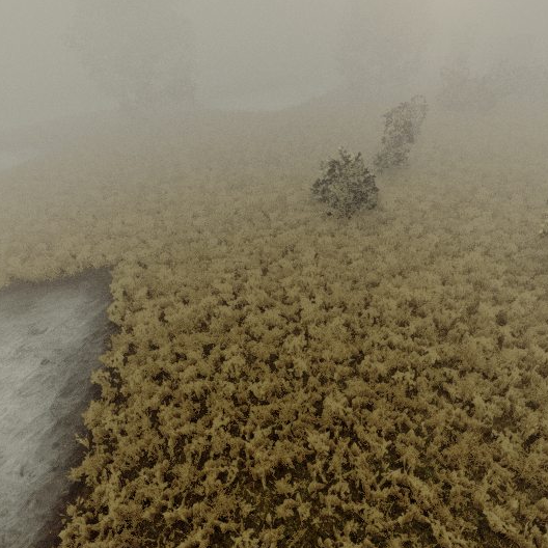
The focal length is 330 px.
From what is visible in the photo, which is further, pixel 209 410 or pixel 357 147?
pixel 357 147

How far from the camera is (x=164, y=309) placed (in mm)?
11320

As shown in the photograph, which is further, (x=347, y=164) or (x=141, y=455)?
(x=347, y=164)

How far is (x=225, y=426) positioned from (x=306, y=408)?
190cm

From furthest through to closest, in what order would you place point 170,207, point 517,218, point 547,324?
1. point 170,207
2. point 517,218
3. point 547,324

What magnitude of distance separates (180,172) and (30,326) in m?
15.9

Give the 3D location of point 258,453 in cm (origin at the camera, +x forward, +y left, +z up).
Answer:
(717, 32, -382)

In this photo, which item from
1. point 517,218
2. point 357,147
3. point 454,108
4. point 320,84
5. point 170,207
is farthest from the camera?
point 320,84

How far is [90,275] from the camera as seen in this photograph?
14.2 meters

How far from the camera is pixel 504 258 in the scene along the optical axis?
39.4ft

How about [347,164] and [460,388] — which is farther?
[347,164]

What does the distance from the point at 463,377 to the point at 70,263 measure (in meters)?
15.6

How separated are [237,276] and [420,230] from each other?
313 inches

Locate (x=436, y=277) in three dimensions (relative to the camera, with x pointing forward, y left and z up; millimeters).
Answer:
(11404, -5605, -114)

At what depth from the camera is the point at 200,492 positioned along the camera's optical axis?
6870 mm

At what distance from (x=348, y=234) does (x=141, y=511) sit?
11.8 m

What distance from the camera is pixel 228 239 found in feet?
49.6

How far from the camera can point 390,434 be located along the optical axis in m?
7.55

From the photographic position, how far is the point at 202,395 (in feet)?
28.9

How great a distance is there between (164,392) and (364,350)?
551 centimetres

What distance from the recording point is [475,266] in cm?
1169
